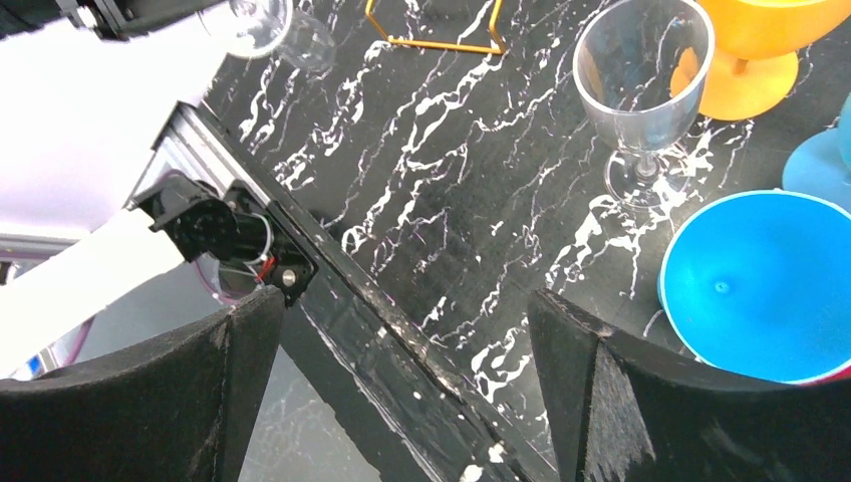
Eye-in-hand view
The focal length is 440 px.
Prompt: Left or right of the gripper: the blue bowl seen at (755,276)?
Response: right

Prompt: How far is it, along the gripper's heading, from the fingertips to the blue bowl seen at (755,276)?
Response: 71mm

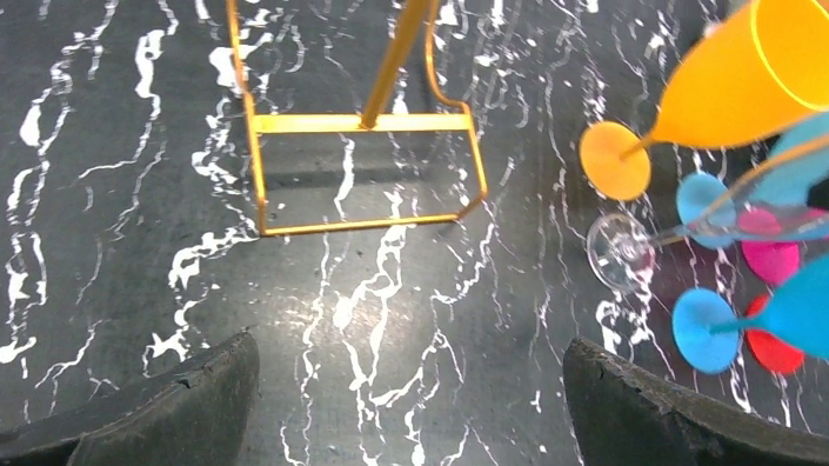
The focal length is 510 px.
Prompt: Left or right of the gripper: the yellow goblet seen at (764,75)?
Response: right

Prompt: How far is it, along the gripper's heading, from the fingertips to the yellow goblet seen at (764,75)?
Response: 197mm

